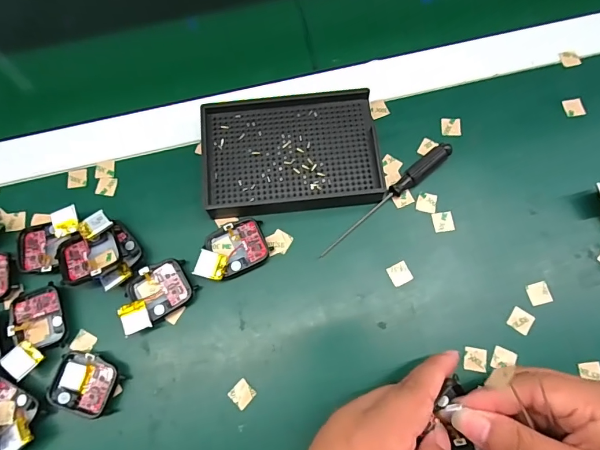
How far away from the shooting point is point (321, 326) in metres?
0.292

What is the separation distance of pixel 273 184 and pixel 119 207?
5.06 inches

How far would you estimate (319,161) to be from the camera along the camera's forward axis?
31.3 cm

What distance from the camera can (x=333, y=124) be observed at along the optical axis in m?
0.323

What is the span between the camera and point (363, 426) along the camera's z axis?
0.693 feet

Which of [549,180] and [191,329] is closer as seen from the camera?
[191,329]

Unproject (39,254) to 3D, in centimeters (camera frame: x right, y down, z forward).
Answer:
(-19.9, 2.2, 30.5)

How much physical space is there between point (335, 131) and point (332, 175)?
3.9 centimetres

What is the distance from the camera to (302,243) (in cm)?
31.1

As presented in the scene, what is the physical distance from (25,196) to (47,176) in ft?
0.078

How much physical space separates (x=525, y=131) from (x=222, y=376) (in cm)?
30.9

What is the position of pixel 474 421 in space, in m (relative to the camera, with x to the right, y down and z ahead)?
(0.098, 0.111, 0.226)

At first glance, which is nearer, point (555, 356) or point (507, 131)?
point (555, 356)

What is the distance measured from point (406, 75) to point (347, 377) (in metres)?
0.259

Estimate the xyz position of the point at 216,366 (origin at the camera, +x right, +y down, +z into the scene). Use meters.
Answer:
(-0.060, 0.101, 0.285)

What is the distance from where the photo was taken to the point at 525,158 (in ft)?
1.072

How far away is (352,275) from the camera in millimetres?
302

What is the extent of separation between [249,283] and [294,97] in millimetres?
156

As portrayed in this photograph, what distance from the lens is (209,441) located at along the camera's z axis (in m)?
0.272

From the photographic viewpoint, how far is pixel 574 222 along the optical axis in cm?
31.1

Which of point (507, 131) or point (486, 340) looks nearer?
point (486, 340)
